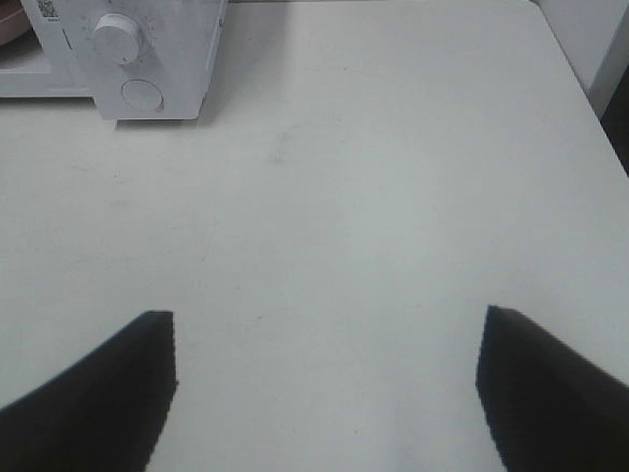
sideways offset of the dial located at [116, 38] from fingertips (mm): left 164
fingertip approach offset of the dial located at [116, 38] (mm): 362
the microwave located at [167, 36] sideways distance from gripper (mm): left 127
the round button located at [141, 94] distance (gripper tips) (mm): 440
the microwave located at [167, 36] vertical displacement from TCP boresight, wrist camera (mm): up 45
